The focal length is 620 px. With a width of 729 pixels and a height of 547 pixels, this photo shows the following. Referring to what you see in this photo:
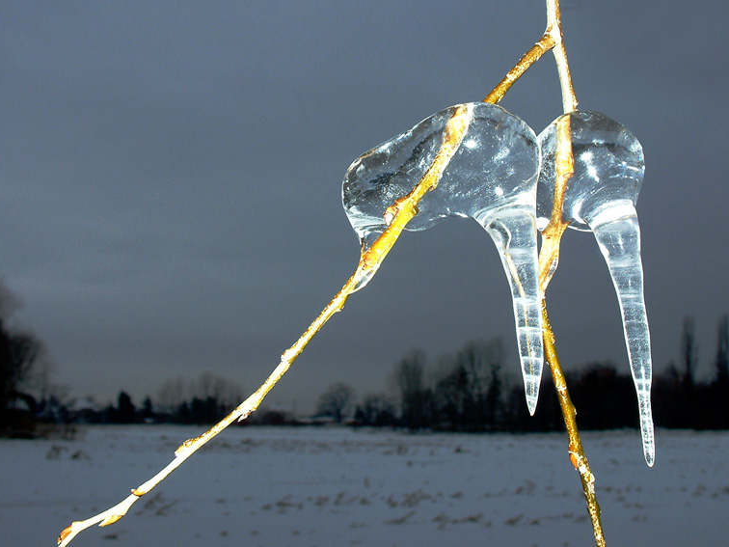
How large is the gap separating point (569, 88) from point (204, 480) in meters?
6.91

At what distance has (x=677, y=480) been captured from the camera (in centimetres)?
720

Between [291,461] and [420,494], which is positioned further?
[291,461]

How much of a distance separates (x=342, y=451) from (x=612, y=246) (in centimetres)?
869

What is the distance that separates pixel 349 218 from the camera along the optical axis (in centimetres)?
31

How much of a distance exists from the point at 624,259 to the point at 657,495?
24.6 feet

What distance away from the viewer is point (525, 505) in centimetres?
616

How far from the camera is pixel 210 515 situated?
5507 millimetres

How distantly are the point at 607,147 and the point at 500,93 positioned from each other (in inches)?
3.0

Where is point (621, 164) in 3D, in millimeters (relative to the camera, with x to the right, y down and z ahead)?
(131, -56, 320)

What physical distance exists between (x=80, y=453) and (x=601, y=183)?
335 inches

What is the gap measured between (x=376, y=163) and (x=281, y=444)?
932cm

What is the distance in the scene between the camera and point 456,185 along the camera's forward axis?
0.28 metres

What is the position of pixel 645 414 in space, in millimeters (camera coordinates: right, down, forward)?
(137, 68, 306)

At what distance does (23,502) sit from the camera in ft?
19.2

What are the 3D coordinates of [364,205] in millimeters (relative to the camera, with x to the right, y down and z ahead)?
(0, -33, 304)

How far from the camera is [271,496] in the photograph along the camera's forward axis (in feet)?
20.4

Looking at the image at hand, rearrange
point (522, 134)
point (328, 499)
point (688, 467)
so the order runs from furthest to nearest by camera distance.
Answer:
point (688, 467), point (328, 499), point (522, 134)

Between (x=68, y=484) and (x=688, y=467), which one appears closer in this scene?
(x=68, y=484)

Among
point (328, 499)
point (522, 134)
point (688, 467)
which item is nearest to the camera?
point (522, 134)

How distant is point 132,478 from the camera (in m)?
6.22

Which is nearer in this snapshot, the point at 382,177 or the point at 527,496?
the point at 382,177

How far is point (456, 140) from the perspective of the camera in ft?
0.82
